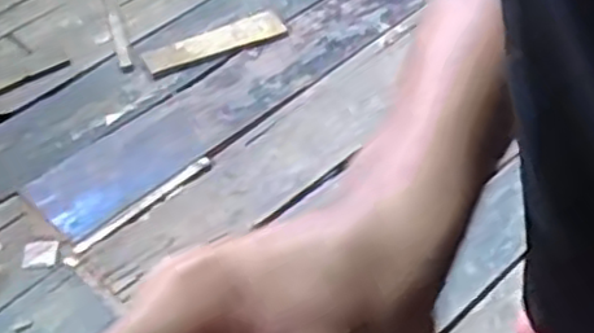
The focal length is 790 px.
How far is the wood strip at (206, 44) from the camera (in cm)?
164.0
